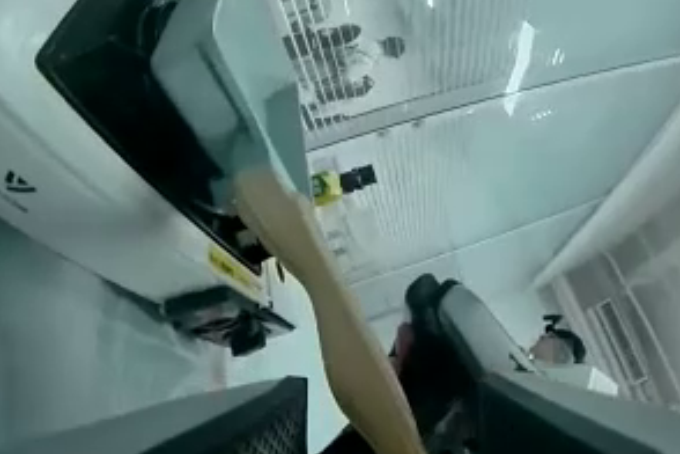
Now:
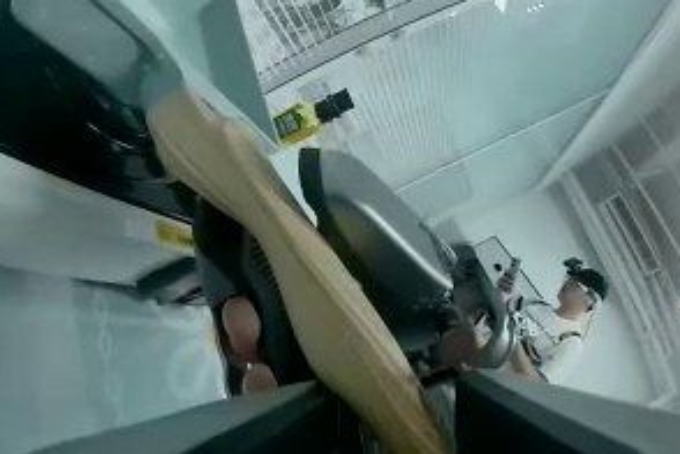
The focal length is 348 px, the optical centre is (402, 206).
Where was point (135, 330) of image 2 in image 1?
[149, 348]
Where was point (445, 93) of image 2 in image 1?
[450, 185]
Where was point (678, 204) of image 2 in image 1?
[667, 312]
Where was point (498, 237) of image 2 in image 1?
hidden
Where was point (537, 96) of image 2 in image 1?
[536, 197]
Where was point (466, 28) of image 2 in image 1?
[476, 128]
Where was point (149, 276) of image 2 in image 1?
[179, 298]
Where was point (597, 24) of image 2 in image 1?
[598, 134]
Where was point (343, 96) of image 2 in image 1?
[367, 170]
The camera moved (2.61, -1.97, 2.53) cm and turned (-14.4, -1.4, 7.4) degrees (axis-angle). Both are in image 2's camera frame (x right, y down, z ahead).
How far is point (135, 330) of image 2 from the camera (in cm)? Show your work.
In image 1: (149, 348)
Lens distortion: too large to triangulate
Depth by eye ≈ 20.1 cm
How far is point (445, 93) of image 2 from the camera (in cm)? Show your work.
In image 1: (450, 185)
Lens distortion: small
With the camera's turn undone = (450, 185) rotated by (14.4, 1.4, -7.4) degrees = (452, 87)
Shift in x = 452 - 445 = 7 px, too small to triangulate
Depth by eye ≈ 117.5 cm
